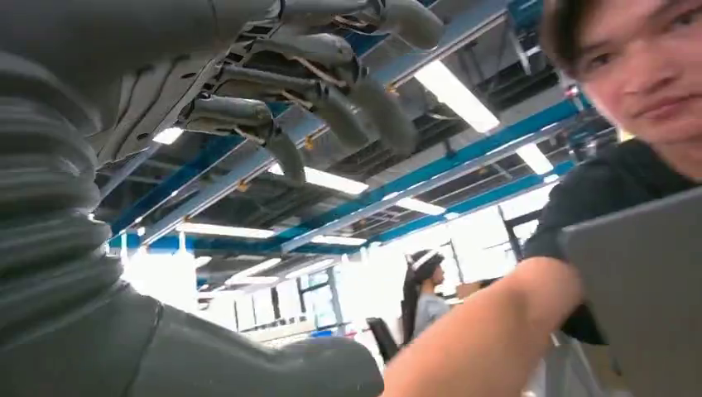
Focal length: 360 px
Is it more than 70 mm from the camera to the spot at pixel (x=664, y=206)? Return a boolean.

true

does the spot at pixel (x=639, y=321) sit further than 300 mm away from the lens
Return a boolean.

false

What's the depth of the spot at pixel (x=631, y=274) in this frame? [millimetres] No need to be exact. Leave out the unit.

156

